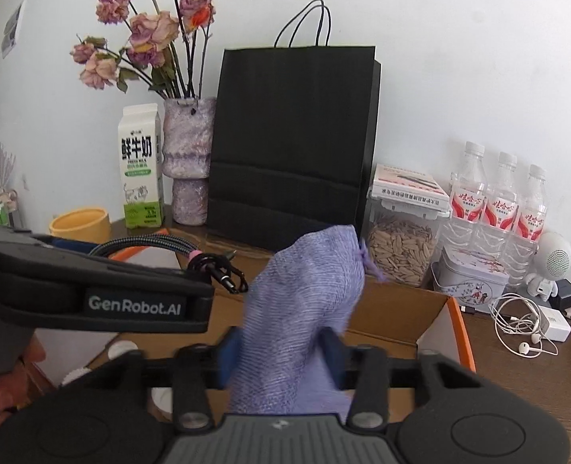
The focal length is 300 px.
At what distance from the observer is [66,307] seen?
7.0 cm

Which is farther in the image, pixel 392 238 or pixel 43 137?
pixel 43 137

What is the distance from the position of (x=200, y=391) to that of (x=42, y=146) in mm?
1384

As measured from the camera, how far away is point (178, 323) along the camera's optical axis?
105 millimetres

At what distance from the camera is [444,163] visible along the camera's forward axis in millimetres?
432

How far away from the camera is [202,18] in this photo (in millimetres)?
295

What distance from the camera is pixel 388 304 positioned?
0.898ft

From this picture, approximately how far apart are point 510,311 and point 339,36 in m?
0.524

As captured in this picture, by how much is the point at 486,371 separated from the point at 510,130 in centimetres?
37.7

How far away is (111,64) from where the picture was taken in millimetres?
395

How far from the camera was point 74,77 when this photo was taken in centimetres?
71.7

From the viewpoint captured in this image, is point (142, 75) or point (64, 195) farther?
point (64, 195)

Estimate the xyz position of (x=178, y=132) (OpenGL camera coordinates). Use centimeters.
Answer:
(-18.3, 17.6, -46.9)

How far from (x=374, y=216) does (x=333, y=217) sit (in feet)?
0.198

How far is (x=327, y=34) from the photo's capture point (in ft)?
1.351

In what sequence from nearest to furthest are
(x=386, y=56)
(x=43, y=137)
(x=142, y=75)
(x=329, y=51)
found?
(x=329, y=51), (x=386, y=56), (x=142, y=75), (x=43, y=137)

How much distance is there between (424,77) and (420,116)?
0.070 m

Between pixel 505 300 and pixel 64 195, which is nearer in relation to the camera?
pixel 505 300

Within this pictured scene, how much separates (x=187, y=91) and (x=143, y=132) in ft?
0.348

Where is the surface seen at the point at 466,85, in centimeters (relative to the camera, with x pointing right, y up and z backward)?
(29.3, 24.9, -37.5)

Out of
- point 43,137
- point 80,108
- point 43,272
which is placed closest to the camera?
point 43,272

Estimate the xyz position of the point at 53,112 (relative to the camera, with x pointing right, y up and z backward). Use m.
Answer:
(-0.885, 0.496, -0.816)

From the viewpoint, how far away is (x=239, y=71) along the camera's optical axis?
41.9cm
